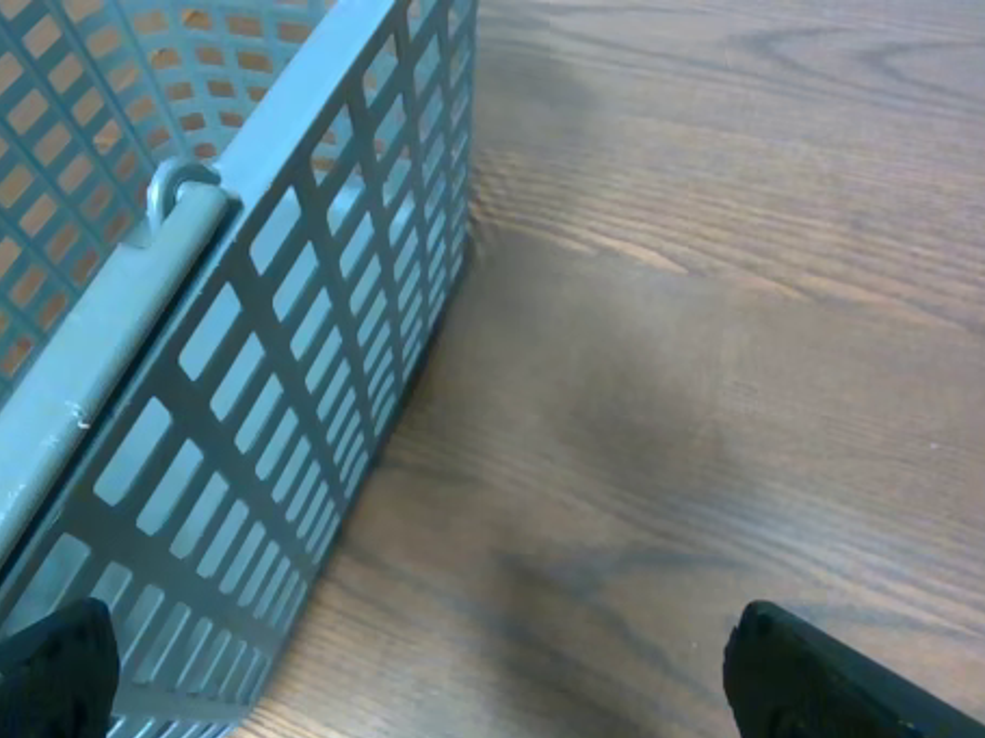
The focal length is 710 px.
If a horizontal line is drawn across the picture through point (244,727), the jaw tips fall above it.
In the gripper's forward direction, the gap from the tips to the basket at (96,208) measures 383 millimeters.
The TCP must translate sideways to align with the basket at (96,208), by 206 millimeters to the left.
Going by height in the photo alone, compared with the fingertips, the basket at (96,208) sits higher.
